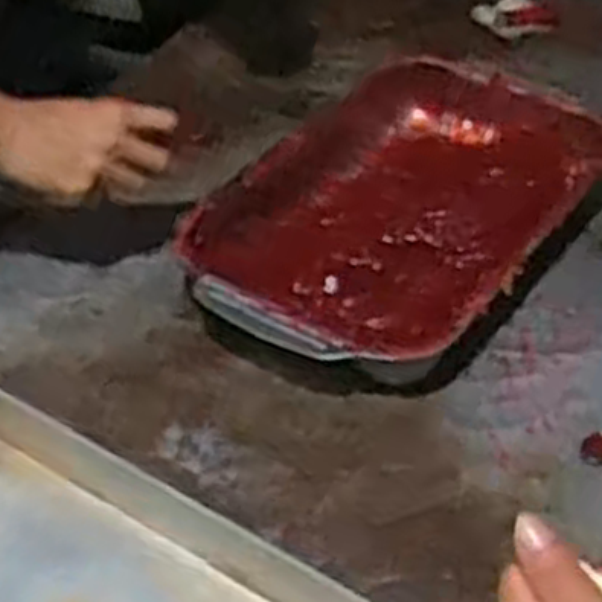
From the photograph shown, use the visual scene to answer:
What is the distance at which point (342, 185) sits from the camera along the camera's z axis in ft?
3.88

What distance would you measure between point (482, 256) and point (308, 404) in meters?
0.21

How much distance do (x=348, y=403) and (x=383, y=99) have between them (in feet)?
1.52

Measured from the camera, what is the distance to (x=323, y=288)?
1.03 meters

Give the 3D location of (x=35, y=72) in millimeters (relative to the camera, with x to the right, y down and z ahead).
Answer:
(-292, -253, 1349)

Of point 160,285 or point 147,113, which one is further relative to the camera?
point 160,285

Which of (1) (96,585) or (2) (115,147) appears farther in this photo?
(2) (115,147)

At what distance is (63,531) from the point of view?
0.88m

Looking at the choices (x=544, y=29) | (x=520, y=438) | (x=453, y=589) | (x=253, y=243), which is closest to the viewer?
(x=453, y=589)

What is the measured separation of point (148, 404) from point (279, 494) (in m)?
0.15

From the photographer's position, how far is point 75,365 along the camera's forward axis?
102.0cm

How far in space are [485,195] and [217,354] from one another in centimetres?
35.9

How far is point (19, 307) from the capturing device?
108.2 centimetres

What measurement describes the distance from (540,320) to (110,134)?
0.39 meters

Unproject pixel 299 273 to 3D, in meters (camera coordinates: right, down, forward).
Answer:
(-0.001, -0.024, 1.059)

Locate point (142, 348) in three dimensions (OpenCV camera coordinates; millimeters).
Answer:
(-134, 40, 1033)

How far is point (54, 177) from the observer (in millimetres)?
988

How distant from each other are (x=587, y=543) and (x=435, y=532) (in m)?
0.12

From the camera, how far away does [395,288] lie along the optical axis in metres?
1.02

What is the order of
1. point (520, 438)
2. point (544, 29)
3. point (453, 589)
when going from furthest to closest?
point (544, 29) → point (520, 438) → point (453, 589)

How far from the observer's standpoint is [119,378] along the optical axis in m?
1.01

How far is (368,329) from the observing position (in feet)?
3.23

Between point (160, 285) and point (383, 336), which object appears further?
point (160, 285)
